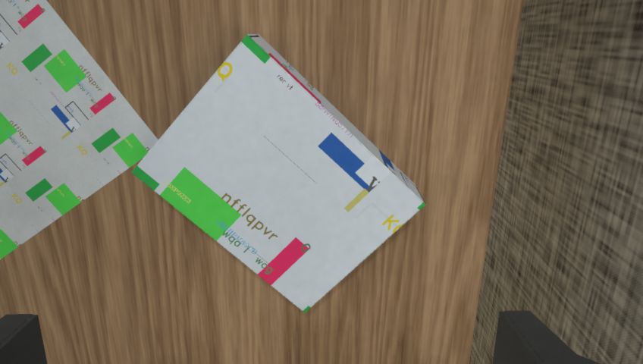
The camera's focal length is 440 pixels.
- Who's farther from the camera here, the spot at (627, 196) or the spot at (329, 247)? Return JSON.
- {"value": "spot at (627, 196)"}
- Estimate how far the box at (279, 175) lies from the spot at (329, 247) in the physical scene. (in metres) Return JSON.
- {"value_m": 0.046}
- Depth of the spot at (417, 239) from the viewer (metres)? Return JSON.
- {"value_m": 0.257}
- Estimate the true distance between the spot at (627, 196) and the spot at (451, 232). (in metres) Return JSON.
- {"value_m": 0.188}
- Please tell me whether the spot at (310, 196) or the spot at (545, 45) is farther from the camera. Return JSON.
- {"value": "spot at (545, 45)"}
- Distance of the spot at (417, 239) relative to the spot at (545, 45) (metres)? Return JSON.
- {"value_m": 0.345}
- How far back from the lens is the box at (279, 175) (metres)? Return JSON.
- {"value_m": 0.212}
